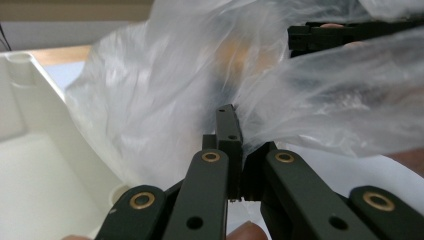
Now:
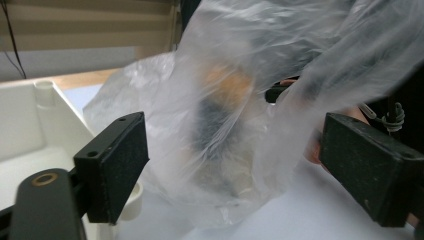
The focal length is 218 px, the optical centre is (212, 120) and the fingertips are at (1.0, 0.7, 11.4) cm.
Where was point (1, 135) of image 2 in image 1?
out of view
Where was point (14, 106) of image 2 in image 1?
out of view
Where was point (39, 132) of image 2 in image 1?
[18, 115]
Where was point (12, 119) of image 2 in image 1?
out of view
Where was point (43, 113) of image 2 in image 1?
[21, 93]
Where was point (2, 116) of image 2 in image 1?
out of view
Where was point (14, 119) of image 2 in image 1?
out of view
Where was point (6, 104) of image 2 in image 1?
out of view
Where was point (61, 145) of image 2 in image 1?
[45, 131]
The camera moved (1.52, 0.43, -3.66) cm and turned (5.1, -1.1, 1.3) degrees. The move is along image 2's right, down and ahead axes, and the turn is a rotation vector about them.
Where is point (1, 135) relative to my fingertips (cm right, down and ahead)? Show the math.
In image 1: out of view, so can't triangulate
Depth ~ 22.8 cm
Right of the camera ~ -22.3 cm
Down from the camera ~ 1.6 cm
From the fingertips = (right, down, depth) - fingertips = (-22.3, 1.6, 22.8) - (1.0, 0.7, 11.4) = (-23.3, 0.9, 11.4) cm
Between the fingers? no
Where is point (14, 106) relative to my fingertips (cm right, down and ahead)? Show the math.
In image 1: out of view, so can't triangulate
Depth ~ 22.6 cm
Right of the camera ~ -20.7 cm
Down from the camera ~ -1.4 cm
From the fingertips = (right, down, depth) - fingertips = (-20.7, -1.4, 22.6) - (1.0, 0.7, 11.4) = (-21.7, -2.1, 11.2) cm
Between the fingers? no
